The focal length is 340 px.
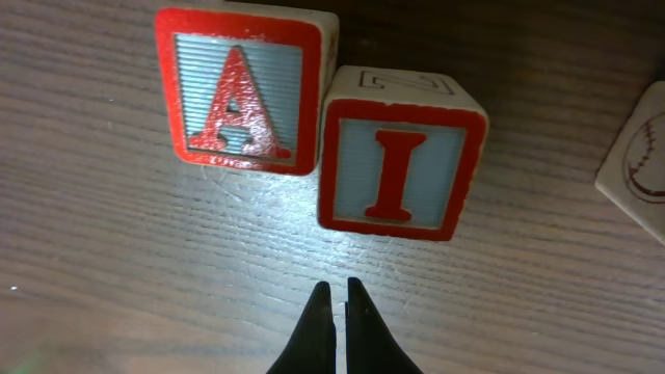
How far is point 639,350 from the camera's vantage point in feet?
0.403

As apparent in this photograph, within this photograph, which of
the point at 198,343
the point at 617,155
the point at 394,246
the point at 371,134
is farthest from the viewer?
the point at 198,343

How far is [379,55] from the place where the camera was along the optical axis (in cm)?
8.4

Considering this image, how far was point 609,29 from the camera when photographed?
0.075m

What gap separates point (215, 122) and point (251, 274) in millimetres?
76

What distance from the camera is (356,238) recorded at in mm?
112

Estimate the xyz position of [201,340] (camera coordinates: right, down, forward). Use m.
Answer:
(-0.057, 0.069, 0.148)

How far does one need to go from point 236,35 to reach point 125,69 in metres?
0.054

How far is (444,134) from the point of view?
61 mm

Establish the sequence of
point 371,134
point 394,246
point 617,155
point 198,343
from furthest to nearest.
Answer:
point 198,343
point 394,246
point 617,155
point 371,134

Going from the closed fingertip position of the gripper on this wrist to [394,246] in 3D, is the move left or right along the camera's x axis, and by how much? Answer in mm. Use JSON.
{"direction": "right", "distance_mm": 22}

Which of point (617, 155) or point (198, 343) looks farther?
point (198, 343)

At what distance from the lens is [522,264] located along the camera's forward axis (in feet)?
0.360

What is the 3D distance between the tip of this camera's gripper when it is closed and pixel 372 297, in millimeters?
35

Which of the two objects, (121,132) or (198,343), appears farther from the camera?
(198,343)

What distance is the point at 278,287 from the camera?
0.416 ft

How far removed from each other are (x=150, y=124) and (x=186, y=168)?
0.017 m

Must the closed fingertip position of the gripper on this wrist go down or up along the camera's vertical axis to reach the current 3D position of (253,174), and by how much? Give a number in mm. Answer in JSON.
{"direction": "up", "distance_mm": 38}

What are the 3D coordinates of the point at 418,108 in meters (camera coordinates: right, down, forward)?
(0.016, -0.013, 0.059)

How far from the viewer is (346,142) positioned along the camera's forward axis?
2.50 inches

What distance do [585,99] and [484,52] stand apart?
2.9 cm

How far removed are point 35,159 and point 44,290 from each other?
68 millimetres

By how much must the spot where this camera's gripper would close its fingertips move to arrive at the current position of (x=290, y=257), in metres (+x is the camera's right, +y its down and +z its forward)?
(-0.013, -0.010, 0.024)

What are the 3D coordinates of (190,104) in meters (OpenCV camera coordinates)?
(-0.026, -0.015, 0.064)

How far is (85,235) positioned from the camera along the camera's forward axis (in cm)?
12.4

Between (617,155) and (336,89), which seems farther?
(617,155)

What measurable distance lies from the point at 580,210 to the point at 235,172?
10.4 cm
